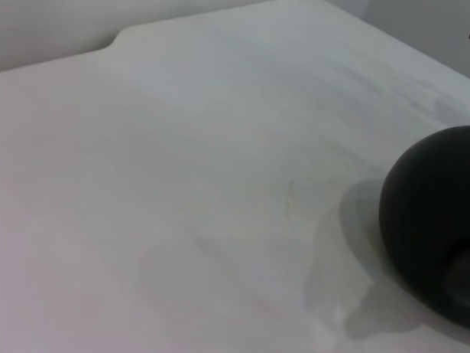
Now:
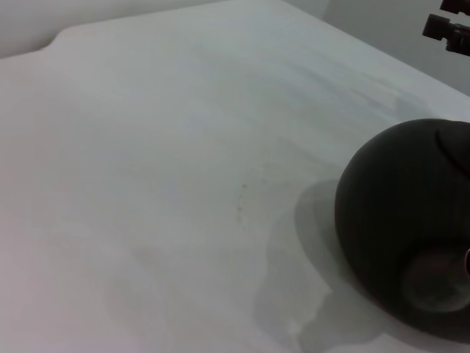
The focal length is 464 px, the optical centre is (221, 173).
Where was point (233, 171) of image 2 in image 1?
[281, 167]
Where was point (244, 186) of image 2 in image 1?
[291, 182]
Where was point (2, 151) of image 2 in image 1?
[76, 142]
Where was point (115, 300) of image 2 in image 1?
[180, 280]
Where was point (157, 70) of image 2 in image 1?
[208, 69]
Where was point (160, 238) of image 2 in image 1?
[217, 227]
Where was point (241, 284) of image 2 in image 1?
[290, 272]
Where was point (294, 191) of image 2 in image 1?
[338, 188]
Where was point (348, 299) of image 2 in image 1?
[390, 291]
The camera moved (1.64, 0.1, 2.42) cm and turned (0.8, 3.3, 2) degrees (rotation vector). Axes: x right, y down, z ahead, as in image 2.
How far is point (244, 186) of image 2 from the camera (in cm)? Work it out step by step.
Same point in image 1: (291, 182)
Lens distortion: small
With the camera's turn undone = (291, 182) rotated by (-0.8, -3.3, -2) degrees = (264, 186)
Disparity in x = 264 − 244 = 20 px
Pixels from centre = 264 − 221 = 43 px
Depth = (focal length × move right − pixels from centre × move ahead) ÷ disparity = (464 × 1.64 − 43 × 2.42) ÷ 20 = (760.96 − 104.06) ÷ 20 = 656.9 ÷ 20 = 32.8 cm
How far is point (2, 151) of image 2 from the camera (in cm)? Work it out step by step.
Same point in image 1: (76, 142)
Lens distortion: small
With the camera's turn undone = (76, 142) rotated by (-0.8, -3.3, -2) degrees = (45, 154)
Disparity in x = 45 − 2 = 43 px
Pixels from centre = 45 − 221 = -176 px
Depth = (focal length × move right − pixels from centre × move ahead) ÷ disparity = (464 × 1.64 − (-176) × 2.42) ÷ 43 = (760.96 − (-425.92)) ÷ 43 = 1186.88 ÷ 43 = 27.6 cm
